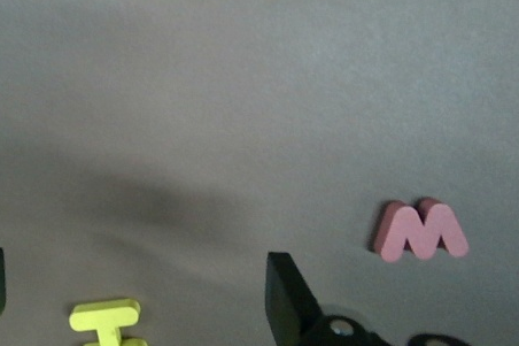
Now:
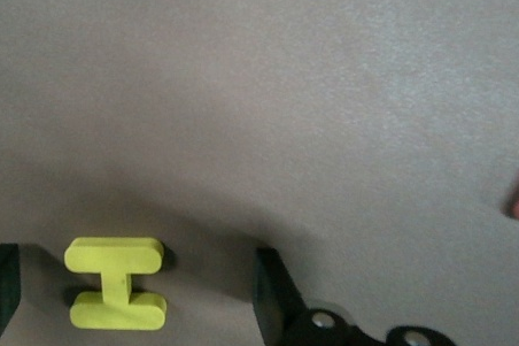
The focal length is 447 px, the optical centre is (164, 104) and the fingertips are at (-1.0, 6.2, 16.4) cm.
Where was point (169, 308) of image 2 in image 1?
out of view
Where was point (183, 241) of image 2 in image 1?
[154, 301]
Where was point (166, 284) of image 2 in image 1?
[145, 330]
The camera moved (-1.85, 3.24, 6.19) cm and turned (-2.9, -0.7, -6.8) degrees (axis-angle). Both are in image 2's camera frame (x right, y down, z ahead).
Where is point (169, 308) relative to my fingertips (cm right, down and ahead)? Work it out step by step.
In image 1: out of view, so can't triangulate
Depth ≈ 15.0 cm
Right of the camera = (x − centre x) × depth / focal length = (169 − 164) × 15.0 / 447 = 0.2 cm
Down from the camera = (y − centre y) × depth / focal length = (308 − 104) × 15.0 / 447 = 6.8 cm
From the fingertips = (right, down, depth) − fingertips = (0.2, 6.8, 15.0) − (-1.0, 6.2, 16.4) = (1.2, 0.6, -1.4) cm
Between the fingers? yes
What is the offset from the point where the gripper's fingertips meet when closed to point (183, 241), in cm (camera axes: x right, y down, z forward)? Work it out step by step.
In image 1: (154, 301)
Lens distortion: small
Corrected for the turn = (154, 301) rotated by (2.9, 0.7, 6.8) degrees = (138, 272)
Disparity in x = 138 − 183 = -45 px
Pixels from centre = 138 − 164 = -26 px
Depth = (focal length × move right − pixels from centre × move ahead) / disparity = (447 × (-1.85) − (-26) × 6.19) / (-45) = (-826.95 − (-160.94)) / (-45) = -666.01 / (-45) = 14.8 cm
Right of the camera = (x − centre x) × depth / focal length = (183 − 164) × 14.8 / 447 = 0.6 cm
Down from the camera = (y − centre y) × depth / focal length = (241 − 104) × 14.8 / 447 = 4.5 cm
From the fingertips = (right, down, depth) − fingertips = (0.6, 4.5, 14.8) − (-1.0, 6.2, 16.4) = (1.6, -1.7, -1.6) cm
Between the fingers? maybe
